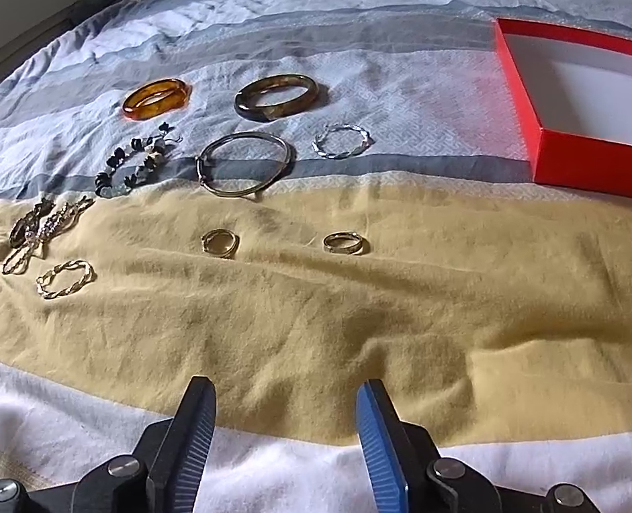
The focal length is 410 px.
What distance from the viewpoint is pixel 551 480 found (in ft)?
0.38

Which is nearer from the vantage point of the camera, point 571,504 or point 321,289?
point 571,504

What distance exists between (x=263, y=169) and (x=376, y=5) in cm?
46.2

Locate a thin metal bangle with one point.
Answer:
(244,164)

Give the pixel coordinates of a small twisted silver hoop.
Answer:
(343, 140)

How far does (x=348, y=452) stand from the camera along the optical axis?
0.472 feet

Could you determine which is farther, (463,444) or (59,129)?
(59,129)

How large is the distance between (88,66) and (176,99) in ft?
1.49

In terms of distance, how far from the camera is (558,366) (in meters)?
0.15

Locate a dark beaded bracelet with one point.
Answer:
(136,161)

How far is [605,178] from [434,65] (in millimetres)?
206

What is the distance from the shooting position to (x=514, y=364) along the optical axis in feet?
0.52

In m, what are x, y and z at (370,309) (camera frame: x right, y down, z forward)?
(0.025, 0.024, 0.187)

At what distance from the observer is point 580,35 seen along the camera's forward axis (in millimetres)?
295

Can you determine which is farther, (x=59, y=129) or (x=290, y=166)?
(x=59, y=129)

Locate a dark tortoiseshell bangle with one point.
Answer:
(277, 97)

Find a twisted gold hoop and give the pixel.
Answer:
(65,278)

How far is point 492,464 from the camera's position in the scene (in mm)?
128

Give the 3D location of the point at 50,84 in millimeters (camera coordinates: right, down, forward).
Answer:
(-511, -349, 642)

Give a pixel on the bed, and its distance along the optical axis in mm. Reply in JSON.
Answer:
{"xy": [410, 336], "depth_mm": 178}

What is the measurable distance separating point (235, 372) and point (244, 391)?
0.01 metres

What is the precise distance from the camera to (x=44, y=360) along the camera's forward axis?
0.19m

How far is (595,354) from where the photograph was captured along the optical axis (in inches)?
5.87
